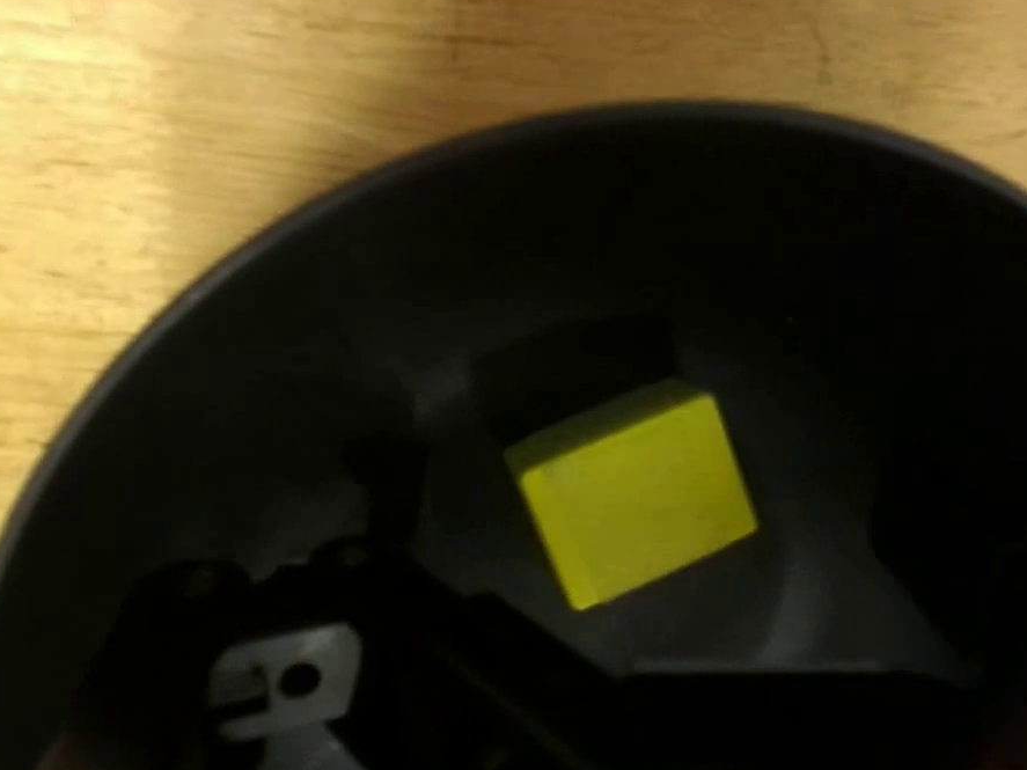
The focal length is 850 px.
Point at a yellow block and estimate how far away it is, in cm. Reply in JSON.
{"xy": [625, 471], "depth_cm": 14.5}
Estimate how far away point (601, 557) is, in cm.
14.7
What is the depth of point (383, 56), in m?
0.15
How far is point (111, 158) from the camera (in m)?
0.14
